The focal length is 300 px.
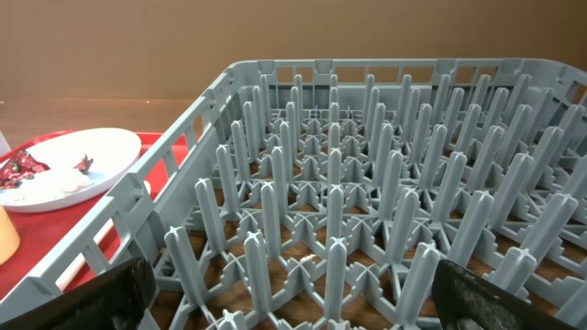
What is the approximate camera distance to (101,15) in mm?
578

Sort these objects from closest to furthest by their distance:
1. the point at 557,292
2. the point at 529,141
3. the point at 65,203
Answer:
the point at 557,292, the point at 65,203, the point at 529,141

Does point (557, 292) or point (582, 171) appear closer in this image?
point (557, 292)

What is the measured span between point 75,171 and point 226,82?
0.232 metres

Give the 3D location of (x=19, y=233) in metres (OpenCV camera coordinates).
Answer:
(-0.292, 0.075, 0.317)

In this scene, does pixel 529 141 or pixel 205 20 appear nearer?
pixel 529 141

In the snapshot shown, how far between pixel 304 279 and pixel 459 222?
6.48 inches

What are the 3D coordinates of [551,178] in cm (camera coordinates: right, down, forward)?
(29.0, 1.6, 32.7)

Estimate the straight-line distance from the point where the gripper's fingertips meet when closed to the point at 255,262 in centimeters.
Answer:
10.2

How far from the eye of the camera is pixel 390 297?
23.5 centimetres

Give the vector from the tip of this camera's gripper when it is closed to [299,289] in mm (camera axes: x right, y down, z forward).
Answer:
(7, 65, 142)

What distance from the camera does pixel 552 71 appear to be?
1.400 feet

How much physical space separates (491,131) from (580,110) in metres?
0.153

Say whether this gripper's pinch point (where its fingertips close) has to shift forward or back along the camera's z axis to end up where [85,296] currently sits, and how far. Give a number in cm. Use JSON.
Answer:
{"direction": "back", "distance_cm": 2.9}

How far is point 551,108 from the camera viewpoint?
16.79 inches

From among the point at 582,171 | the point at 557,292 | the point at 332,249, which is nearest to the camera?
the point at 332,249

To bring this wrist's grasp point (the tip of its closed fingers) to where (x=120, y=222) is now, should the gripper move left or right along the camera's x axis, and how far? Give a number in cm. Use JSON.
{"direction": "left", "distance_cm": 12.4}

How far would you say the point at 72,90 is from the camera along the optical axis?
26.50 inches

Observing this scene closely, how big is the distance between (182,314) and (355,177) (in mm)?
227

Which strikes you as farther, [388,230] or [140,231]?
[388,230]

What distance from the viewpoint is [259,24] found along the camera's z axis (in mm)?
549

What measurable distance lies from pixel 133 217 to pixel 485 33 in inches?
23.69

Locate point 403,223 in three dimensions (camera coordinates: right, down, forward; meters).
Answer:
(0.088, 0.047, 0.233)

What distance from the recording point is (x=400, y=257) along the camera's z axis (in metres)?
0.249

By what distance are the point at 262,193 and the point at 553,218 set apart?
0.211 metres

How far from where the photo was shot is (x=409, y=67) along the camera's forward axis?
462 millimetres

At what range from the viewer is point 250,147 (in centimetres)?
39.4
